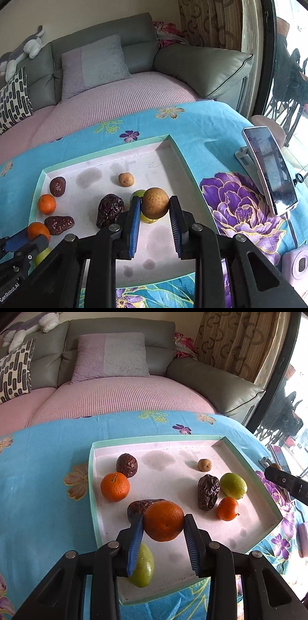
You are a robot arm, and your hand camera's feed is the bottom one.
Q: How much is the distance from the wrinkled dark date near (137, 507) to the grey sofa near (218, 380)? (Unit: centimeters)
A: approx 68.6 centimeters
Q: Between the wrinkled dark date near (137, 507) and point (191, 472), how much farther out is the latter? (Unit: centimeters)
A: The gap is 9.2 centimeters.
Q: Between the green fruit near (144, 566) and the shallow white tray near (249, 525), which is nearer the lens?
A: Should be the green fruit.
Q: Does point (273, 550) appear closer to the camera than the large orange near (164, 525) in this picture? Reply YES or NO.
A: NO
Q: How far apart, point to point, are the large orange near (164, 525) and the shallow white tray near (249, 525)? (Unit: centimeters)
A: About 18.2 centimeters.
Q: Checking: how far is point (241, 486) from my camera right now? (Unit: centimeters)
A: It's roughly 19.9 centimeters from the lens.
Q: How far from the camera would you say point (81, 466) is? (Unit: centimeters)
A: I'd estimate 22.4 centimeters.
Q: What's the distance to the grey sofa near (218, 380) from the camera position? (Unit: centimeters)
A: About 55.6 centimeters from the camera.
